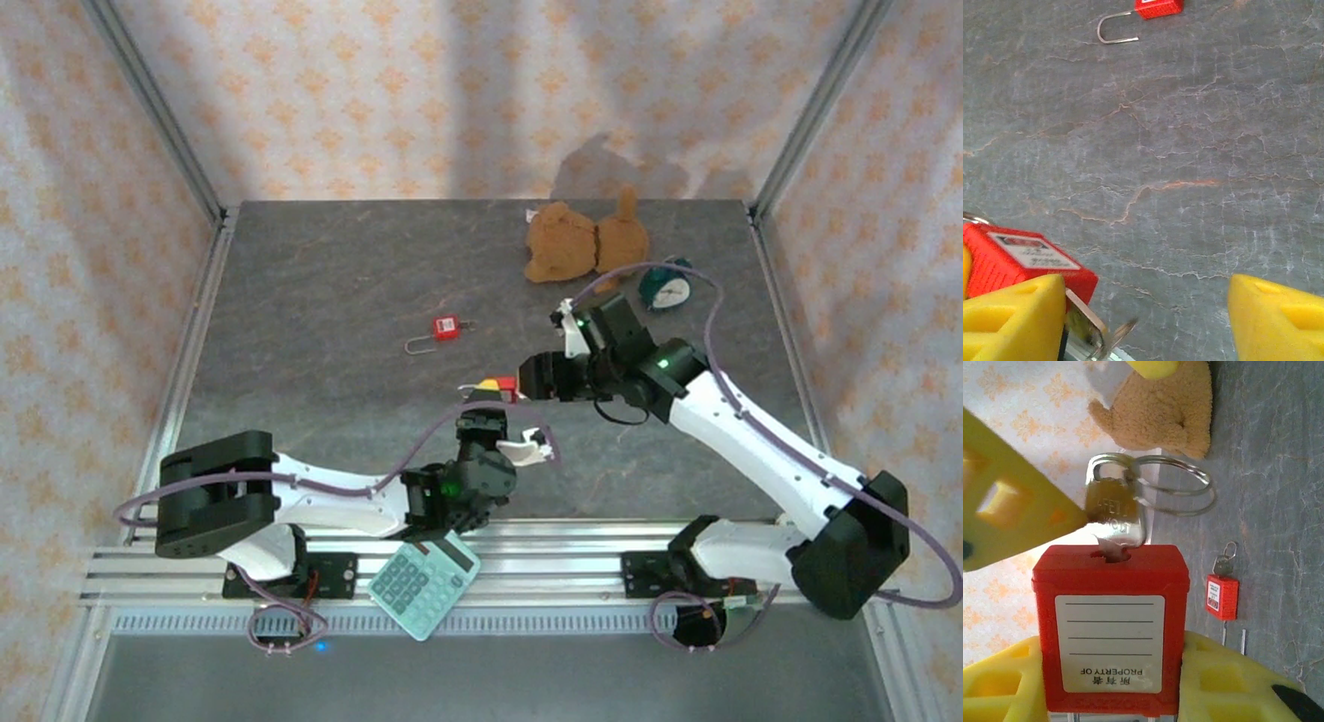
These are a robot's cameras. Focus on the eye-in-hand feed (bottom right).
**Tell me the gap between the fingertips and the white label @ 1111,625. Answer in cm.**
2.5 cm.

